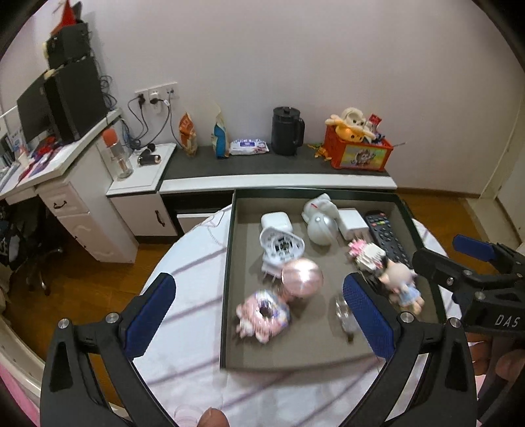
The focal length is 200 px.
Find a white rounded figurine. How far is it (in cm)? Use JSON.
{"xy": [323, 230], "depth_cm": 26.2}
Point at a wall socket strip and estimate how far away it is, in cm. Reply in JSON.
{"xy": [166, 91], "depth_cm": 80.1}
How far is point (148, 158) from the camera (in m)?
0.880
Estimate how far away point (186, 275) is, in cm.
26.1
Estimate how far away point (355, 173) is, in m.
0.923
